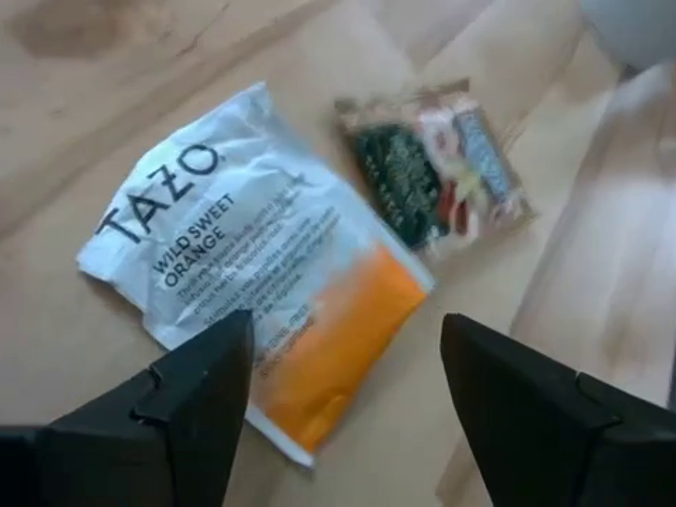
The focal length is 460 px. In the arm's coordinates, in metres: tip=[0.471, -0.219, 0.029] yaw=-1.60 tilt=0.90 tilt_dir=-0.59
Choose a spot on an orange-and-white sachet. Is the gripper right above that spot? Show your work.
Orange-and-white sachet: at (258, 279)
Going straight down, the gripper lands at: (335, 343)
Gap right in the picture ~ -0.022 m
Gap up in the picture ~ 0.013 m
Picture right, in the arm's axes = (cos(yaw), sin(yaw)) = (cos(-1.60), sin(-1.60)) = (-0.029, -1.000)
Picture up, in the arm's axes = (-sin(yaw), cos(yaw)) = (1.000, -0.029)
Move = gap right * picture right + gap up * picture up = -0.022 * (-0.029, -1.000) + 0.013 * (1.000, -0.029) = (0.014, 0.022) m
New position = tip + move = (0.471, -0.219) + (0.014, 0.022) = (0.485, -0.197) m
Length of the move = sqrt(0.014**2 + 0.022**2) = 0.026 m
Lined up (within 0.02 m)? 0.026 >= 0.02, so no
